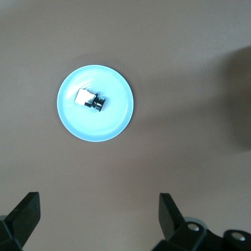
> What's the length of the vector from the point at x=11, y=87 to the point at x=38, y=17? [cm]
~18.1 centimeters
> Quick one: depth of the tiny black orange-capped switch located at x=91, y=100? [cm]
Estimated at 48.6 centimeters.
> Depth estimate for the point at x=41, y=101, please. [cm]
It's about 49.9 centimeters away.
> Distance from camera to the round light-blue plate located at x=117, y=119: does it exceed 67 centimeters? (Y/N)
N
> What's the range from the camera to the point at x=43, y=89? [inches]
I'd say 19.4 inches.
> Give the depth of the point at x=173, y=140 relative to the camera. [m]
The point at x=173, y=140 sits about 0.535 meters away.
